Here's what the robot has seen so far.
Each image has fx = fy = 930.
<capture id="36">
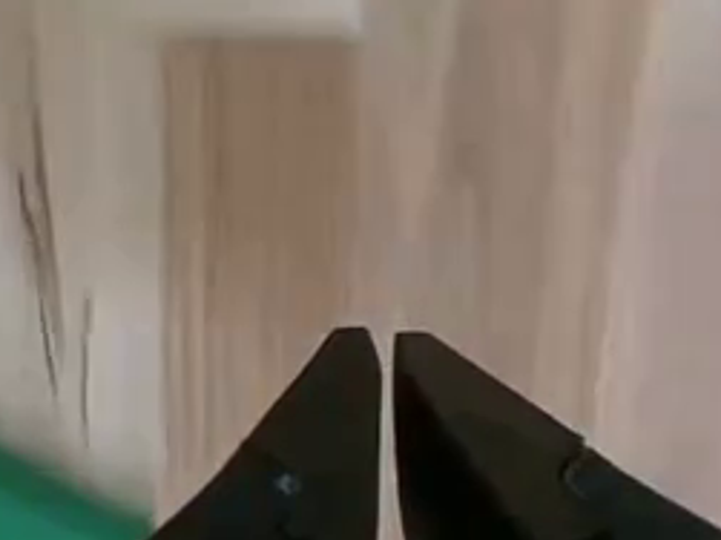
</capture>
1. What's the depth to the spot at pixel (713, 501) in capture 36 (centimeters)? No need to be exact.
It's 21 cm away.
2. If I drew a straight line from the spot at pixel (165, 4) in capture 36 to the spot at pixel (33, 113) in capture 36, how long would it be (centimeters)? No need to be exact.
approx 3 cm
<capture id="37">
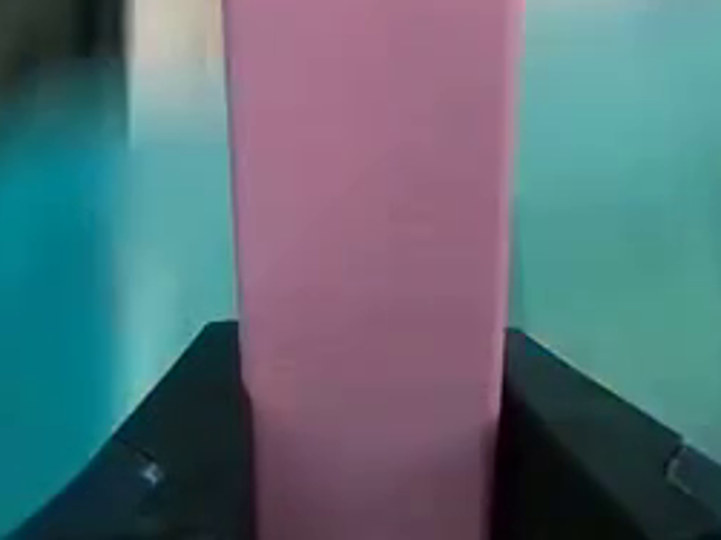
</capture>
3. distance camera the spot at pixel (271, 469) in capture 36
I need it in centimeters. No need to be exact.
About 7 cm from the camera.
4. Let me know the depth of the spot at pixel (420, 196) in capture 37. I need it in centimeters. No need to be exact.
The spot at pixel (420, 196) in capture 37 sits about 8 cm away.
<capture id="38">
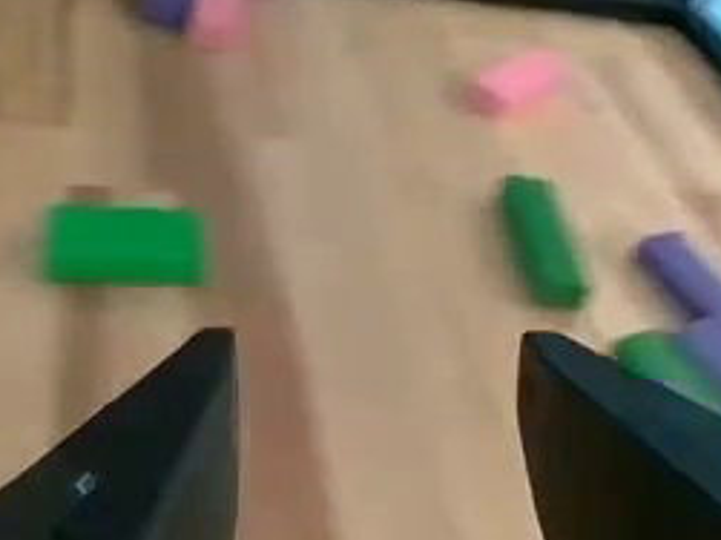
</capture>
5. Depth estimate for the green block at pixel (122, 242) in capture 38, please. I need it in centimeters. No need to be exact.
About 35 cm.
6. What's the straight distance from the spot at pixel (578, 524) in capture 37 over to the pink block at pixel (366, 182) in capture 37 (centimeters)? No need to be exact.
Around 3 cm.
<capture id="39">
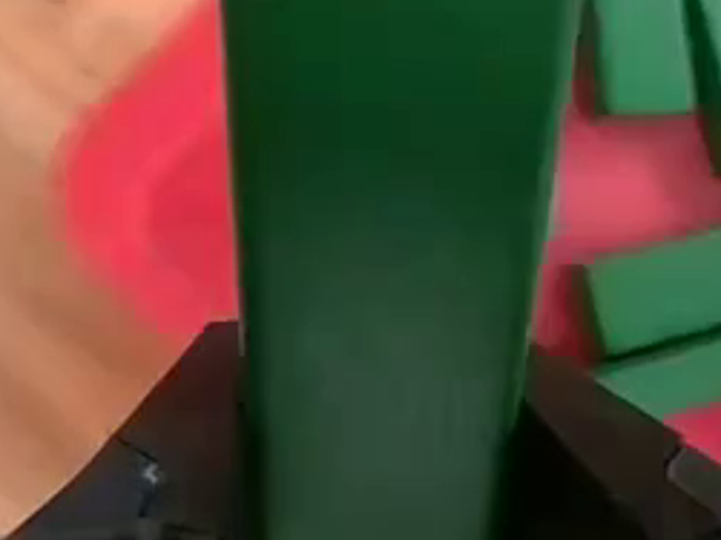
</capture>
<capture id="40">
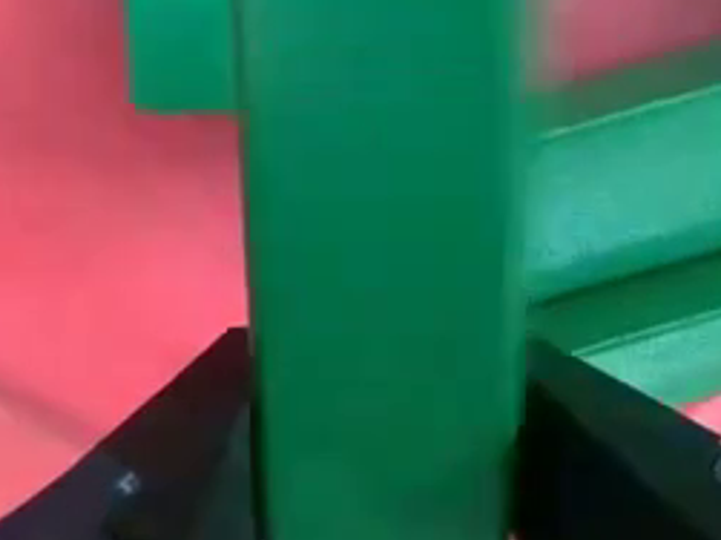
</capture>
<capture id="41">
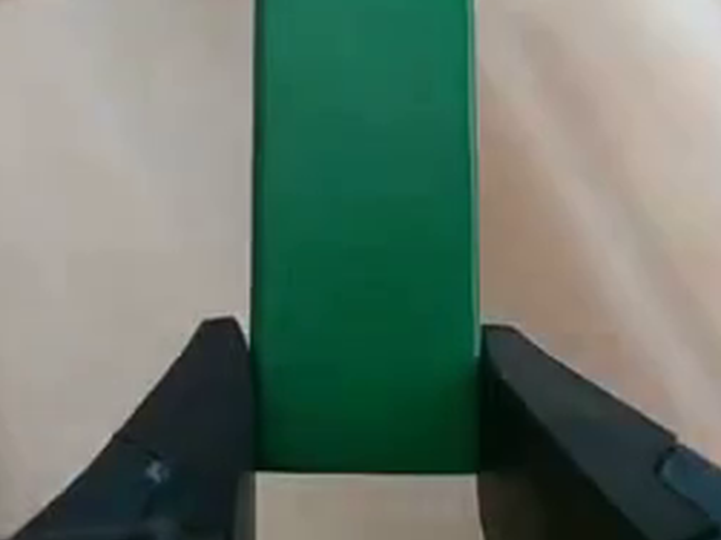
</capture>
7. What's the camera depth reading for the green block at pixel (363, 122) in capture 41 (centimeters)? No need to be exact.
The green block at pixel (363, 122) in capture 41 sits about 9 cm away.
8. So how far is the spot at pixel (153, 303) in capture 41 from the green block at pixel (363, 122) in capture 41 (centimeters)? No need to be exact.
Around 9 cm.
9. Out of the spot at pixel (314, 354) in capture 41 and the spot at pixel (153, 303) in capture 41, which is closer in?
The spot at pixel (314, 354) in capture 41 is closest.
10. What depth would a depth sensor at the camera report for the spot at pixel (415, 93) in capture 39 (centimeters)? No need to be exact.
Roughly 7 cm from the viewpoint.
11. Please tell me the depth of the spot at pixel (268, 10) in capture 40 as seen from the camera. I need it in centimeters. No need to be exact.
Looks like 7 cm.
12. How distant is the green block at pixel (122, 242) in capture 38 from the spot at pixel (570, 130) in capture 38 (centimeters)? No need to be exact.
The distance is about 28 cm.
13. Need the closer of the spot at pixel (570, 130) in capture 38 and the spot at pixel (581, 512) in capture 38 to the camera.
The spot at pixel (581, 512) in capture 38, by the look of it.
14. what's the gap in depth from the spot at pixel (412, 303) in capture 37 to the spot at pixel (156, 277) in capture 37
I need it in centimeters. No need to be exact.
My estimate is 14 cm.
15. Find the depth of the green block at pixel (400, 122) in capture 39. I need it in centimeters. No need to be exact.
Maybe 7 cm.
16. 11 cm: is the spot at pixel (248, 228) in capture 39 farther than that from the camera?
no
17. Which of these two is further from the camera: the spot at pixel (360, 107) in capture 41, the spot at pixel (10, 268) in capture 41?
It would be the spot at pixel (10, 268) in capture 41.
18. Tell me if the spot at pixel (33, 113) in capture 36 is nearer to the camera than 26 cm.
yes
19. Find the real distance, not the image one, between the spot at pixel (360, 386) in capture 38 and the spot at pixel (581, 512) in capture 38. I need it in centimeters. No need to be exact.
About 25 cm apart.
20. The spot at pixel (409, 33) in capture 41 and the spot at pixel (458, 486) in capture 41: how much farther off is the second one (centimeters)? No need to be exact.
Depth difference is 7 cm.
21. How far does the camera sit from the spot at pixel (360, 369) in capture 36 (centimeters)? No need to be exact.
9 cm or so.
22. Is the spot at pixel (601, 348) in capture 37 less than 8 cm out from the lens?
no
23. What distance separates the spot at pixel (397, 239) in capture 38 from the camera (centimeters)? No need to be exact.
Depth: 41 cm.
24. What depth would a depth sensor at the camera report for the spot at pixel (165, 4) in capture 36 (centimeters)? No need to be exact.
It's 14 cm away.
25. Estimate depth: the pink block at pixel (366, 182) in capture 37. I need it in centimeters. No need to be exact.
8 cm from the camera.
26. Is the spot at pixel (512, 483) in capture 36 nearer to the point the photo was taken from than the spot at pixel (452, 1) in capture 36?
yes
